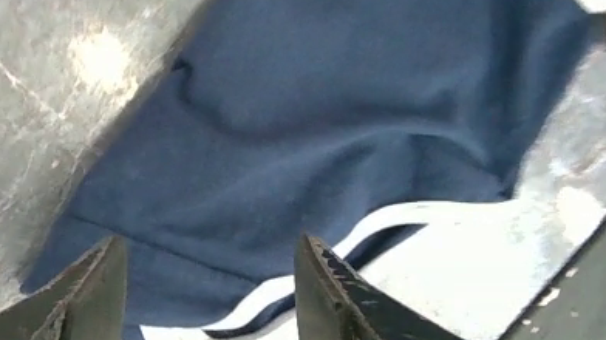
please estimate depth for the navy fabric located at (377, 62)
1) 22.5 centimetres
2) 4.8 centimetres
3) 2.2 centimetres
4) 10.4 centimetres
1
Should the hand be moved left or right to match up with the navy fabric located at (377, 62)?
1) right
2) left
1
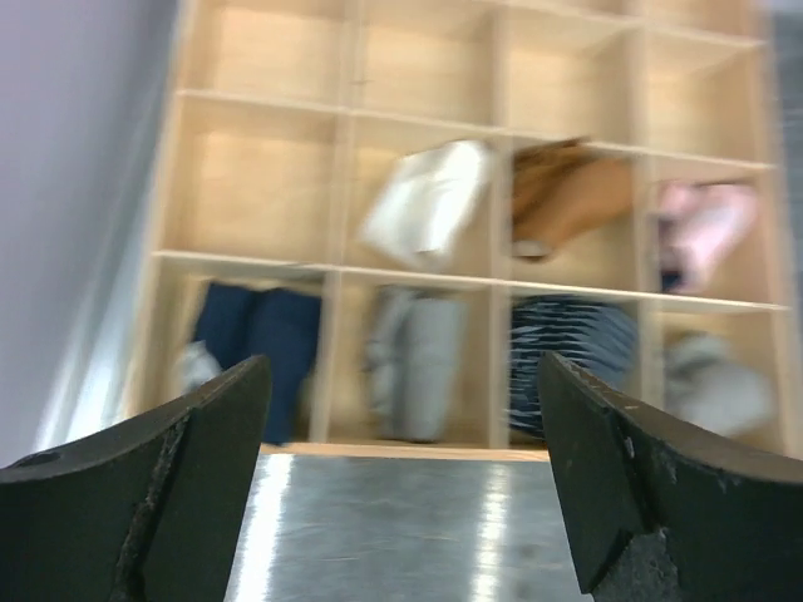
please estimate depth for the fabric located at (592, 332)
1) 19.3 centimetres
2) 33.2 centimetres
2
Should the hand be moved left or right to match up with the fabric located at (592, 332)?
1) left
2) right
2
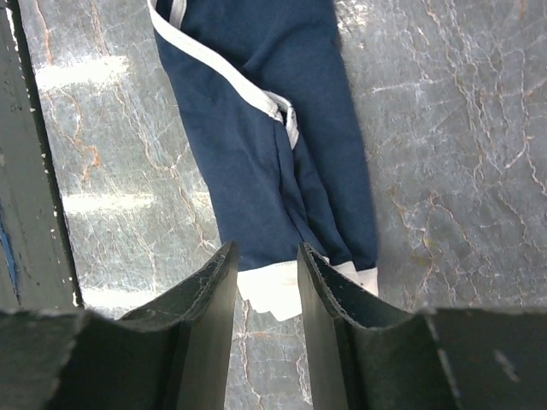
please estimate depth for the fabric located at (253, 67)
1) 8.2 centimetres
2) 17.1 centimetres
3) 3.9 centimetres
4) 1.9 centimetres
2
